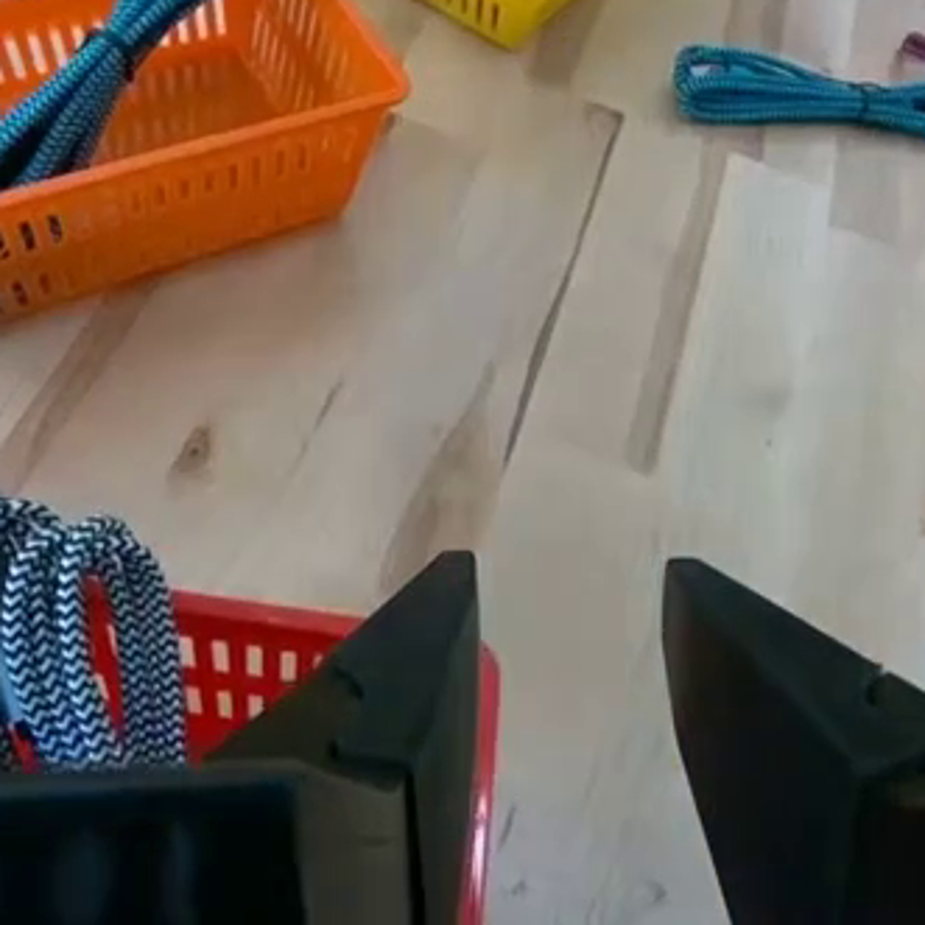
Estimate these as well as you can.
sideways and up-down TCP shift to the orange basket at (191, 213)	left by 0.102 m, then up by 0.027 m
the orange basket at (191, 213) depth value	0.265 m
